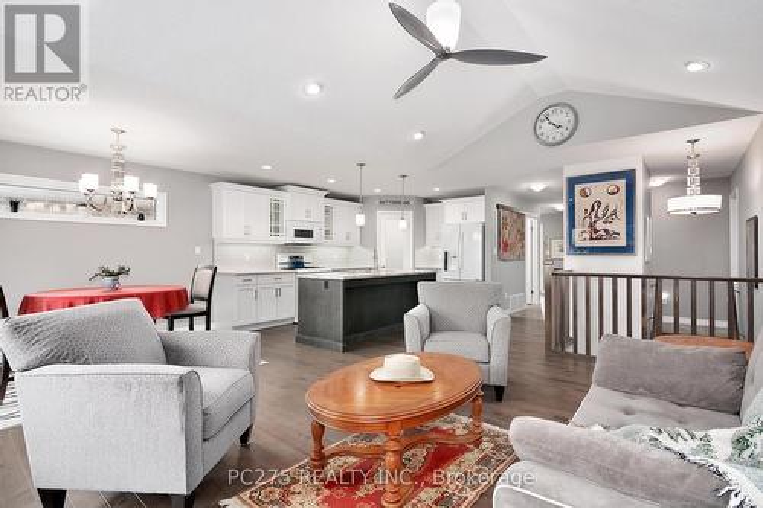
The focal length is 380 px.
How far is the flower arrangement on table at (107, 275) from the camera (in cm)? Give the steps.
Edge pixels: (91, 275), (128, 275)
Real size ≈ 35.9 cm
Apparent size = 128 − 91 = 37 px
Depth = focal length × real size / apparent size = 380 × 35.9 / 37 = 368.7 cm
